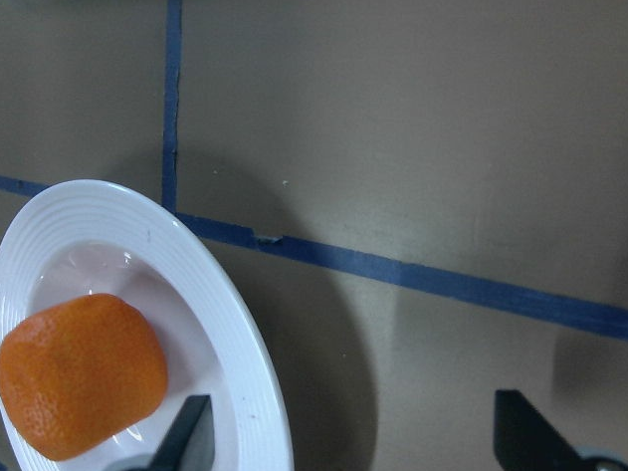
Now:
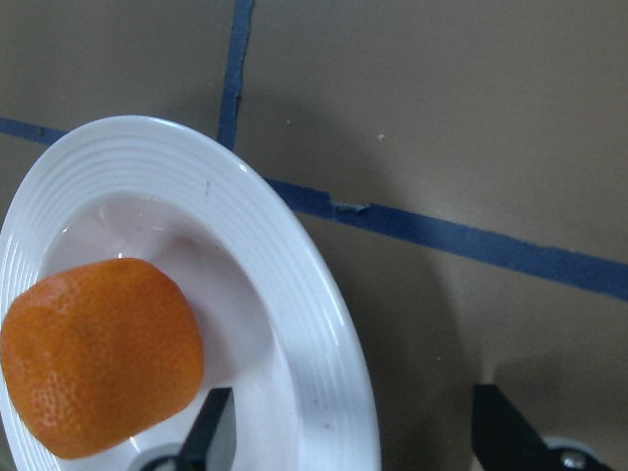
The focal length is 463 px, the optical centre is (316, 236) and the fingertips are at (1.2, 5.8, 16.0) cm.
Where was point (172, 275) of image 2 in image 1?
[134, 303]
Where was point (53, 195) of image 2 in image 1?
[31, 245]
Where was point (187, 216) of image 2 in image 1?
[139, 258]
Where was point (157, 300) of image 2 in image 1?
[120, 327]
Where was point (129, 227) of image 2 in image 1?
[96, 266]
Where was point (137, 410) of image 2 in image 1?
[108, 417]
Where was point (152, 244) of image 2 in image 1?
[118, 278]
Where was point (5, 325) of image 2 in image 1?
out of view
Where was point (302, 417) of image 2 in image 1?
[236, 410]
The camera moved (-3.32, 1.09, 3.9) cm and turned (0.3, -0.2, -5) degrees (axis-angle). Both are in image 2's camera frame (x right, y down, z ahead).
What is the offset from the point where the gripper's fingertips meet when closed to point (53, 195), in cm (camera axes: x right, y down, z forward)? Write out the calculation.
In image 1: (31, 245)
Lens distortion: small
With the camera's turn undone = (31, 245) rotated by (-0.3, 0.2, 5) degrees = (33, 223)
Parallax in y = 223 − 195 = 28 px
Pixels from centre = 223 − 236 = -13 px
Depth = (focal length × move down − pixels from centre × move ahead) ÷ parallax = (463 × 1.09 − (-13) × 3.9) ÷ 28 = (504.67 − (-50.7)) ÷ 28 = 555.37 ÷ 28 = 19.8 cm
Right of the camera = (x − centre x) × depth ÷ focal length = (53 − 316) × 19.8 ÷ 463 = -11.2 cm
Down from the camera = (y − centre y) × depth ÷ focal length = (195 − 236) × 19.8 ÷ 463 = -1.8 cm
From the fingertips = (right, down, depth) − fingertips = (-11.2, -1.8, 19.8) − (1.2, 5.8, 16.0) = (-12.4, -7.6, 3.8) cm
Is that point where the fingertips would close? no
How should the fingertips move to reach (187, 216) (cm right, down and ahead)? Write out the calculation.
In image 1: (139, 258)
Lens distortion: small
With the camera's turn undone = (139, 258) rotated by (-0.3, 0.2, 5) degrees = (139, 245)
Parallax in x = 139 − 187 = -48 px
Pixels from centre = 139 − 316 = -177 px
Depth = (focal length × move right − pixels from centre × move ahead) ÷ parallax = (463 × (-3.32) − (-177) × 3.9) ÷ (-48) = (-1537.16 − (-690.3)) ÷ (-48) = -846.86 ÷ (-48) = 17.6 cm
Right of the camera = (x − centre x) × depth ÷ focal length = (187 − 316) × 17.6 ÷ 463 = -4.9 cm
Down from the camera = (y − centre y) × depth ÷ focal length = (216 − 236) × 17.6 ÷ 463 = -0.8 cm
From the fingertips = (right, down, depth) − fingertips = (-4.9, -0.8, 17.6) − (1.2, 5.8, 16.0) = (-6.1, -6.6, 1.6) cm
Is that point where the fingertips would close? no
